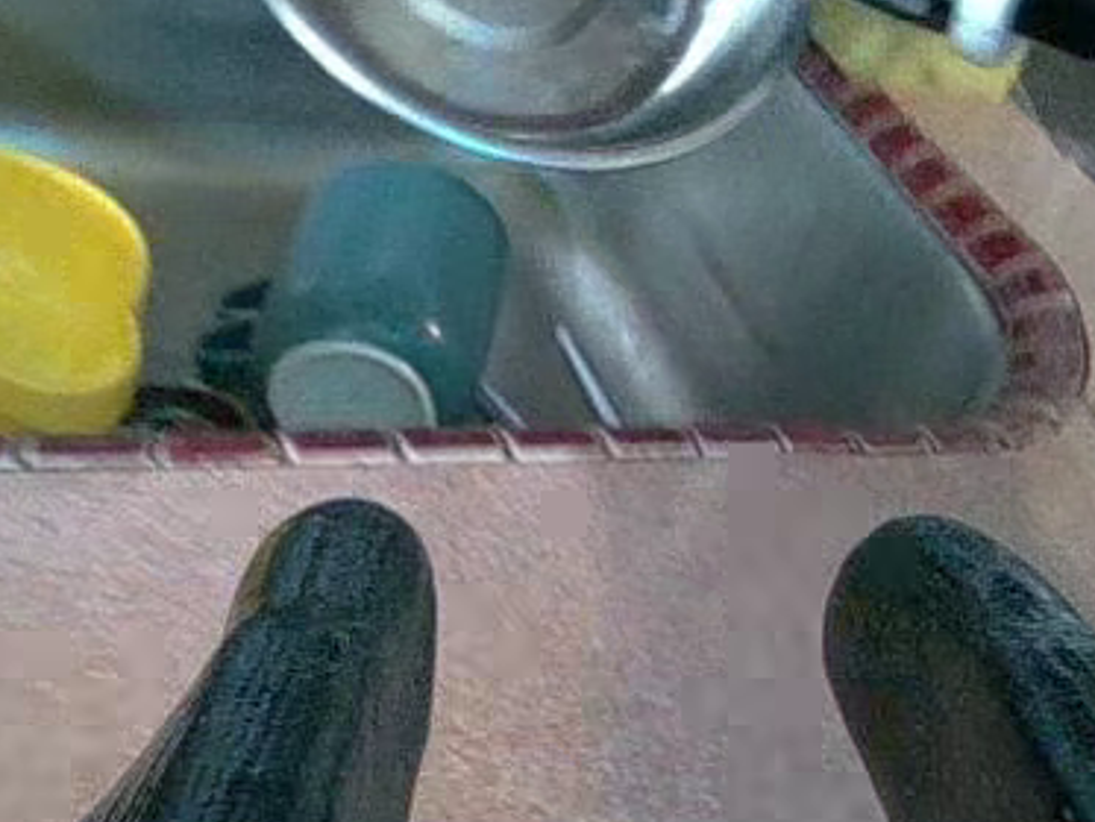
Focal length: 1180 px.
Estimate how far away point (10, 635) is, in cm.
15.2
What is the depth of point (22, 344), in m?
0.348
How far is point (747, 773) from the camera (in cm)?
17.3
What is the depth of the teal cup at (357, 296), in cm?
41.2
